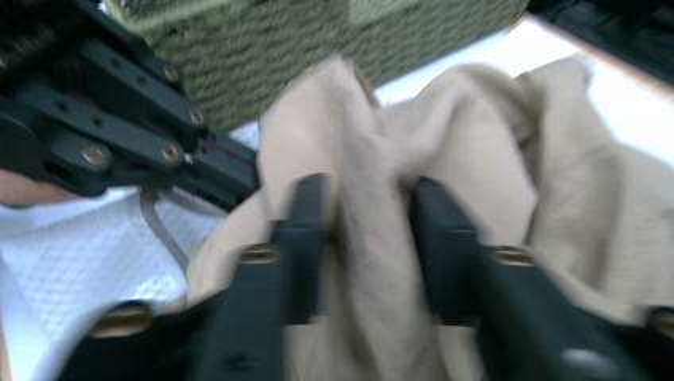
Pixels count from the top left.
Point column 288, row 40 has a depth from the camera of 24 centimeters.
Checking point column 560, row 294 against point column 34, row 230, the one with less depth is point column 560, row 294.
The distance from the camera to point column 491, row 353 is 6 centimeters.
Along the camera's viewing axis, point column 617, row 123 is 29 centimeters out.
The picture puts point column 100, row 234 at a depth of 24 centimeters.
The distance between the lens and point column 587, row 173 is 15 centimeters.
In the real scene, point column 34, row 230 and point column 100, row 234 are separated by 5 centimeters, point to point.
